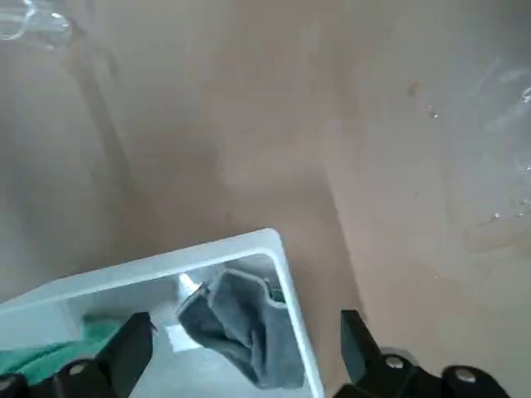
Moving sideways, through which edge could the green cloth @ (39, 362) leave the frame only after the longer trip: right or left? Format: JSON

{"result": "right"}

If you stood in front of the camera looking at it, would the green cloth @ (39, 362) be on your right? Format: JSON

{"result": "yes"}

